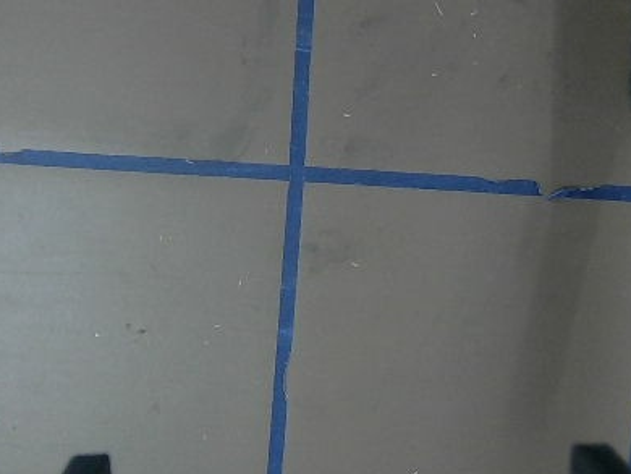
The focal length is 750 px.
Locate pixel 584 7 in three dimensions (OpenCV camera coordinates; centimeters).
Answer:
(16.3, -13.9, 45.7)

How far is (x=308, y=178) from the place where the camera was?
470 mm

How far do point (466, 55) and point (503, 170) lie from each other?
75 millimetres

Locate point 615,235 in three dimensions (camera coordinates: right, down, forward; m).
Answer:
(0.189, -0.001, 0.484)

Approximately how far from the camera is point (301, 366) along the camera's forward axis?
493 mm

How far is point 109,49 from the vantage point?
17.74 inches

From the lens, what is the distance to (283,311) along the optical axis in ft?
1.592

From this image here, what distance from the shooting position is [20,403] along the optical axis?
491 mm

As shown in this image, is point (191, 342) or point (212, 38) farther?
point (191, 342)

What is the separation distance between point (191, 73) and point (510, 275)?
0.238m

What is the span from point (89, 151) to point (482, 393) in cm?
29.6

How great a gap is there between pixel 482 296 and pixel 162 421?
0.223 metres

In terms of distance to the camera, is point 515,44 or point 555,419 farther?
point 555,419

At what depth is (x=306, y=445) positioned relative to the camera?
0.502m

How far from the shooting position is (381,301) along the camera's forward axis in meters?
0.486

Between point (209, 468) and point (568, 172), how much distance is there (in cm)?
30.0

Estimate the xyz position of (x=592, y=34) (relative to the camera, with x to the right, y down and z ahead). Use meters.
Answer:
(0.169, -0.123, 0.460)

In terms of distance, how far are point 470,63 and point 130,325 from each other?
0.270m

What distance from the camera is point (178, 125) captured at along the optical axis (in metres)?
0.461

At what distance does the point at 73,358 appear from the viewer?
1.595 feet

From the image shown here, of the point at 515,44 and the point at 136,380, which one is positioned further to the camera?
the point at 136,380
